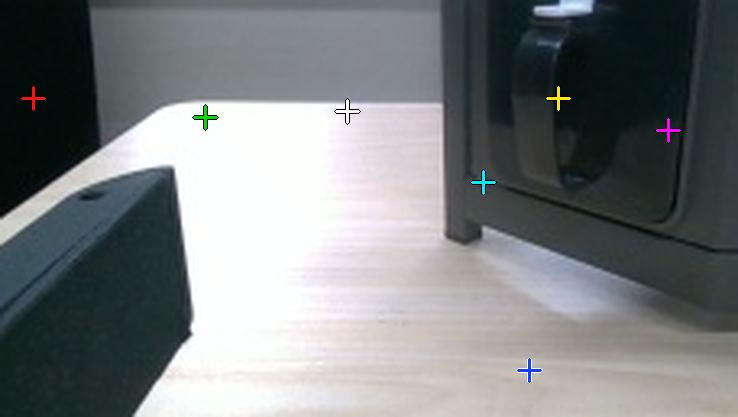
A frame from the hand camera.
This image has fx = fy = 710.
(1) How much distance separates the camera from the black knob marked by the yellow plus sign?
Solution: 17 cm
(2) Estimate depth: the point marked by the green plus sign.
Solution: 44 cm
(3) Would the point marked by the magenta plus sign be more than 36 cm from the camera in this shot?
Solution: nope
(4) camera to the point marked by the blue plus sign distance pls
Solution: 18 cm
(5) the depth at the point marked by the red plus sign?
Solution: 139 cm
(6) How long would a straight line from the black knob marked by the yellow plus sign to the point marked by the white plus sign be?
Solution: 29 cm
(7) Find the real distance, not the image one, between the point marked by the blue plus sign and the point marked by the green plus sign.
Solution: 31 cm
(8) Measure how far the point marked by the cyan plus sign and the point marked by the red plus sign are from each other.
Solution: 136 cm
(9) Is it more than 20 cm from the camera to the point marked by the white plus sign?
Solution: yep
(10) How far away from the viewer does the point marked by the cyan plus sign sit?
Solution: 23 cm
